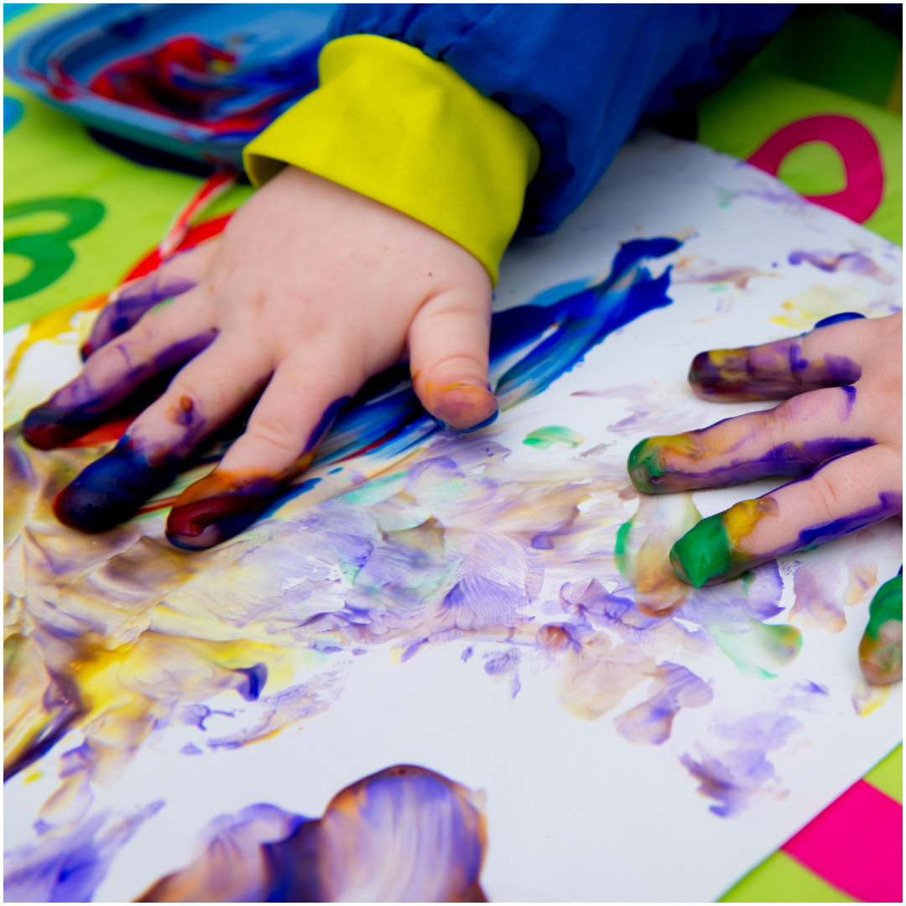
Q1. What margin of depth does the point at (571, 176) have over the point at (892, 744), in centimetres? Round it. Reply in plain English.
A1. It's 9 centimeters farther away.

Q2. what is distance of the yellow cuff seen at (408, 143) to the camera
Measure in centimetres. Round it. Reply in plain English.
A2. Estimated at 30 centimeters.

Q3. Calculate the distance from the yellow cuff seen at (408, 143) to the point at (571, 176). Measure in centimetres. Round it. Reply in plain English.
A3. My estimate is 5 centimeters.

Q4. Depth estimate for the point at (482, 272), please. Measure in centimetres. Round it. Reply in plain English.
A4. Roughly 31 centimeters.

Q5. please estimate depth for the point at (375, 292)
Measure in centimetres. Round it. Reply in plain English.
A5. 30 centimeters.

Q6. How far is it from the point at (375, 292) over to the point at (482, 272), in centimetres? Round it. Reply in plain English.
A6. 3 centimeters

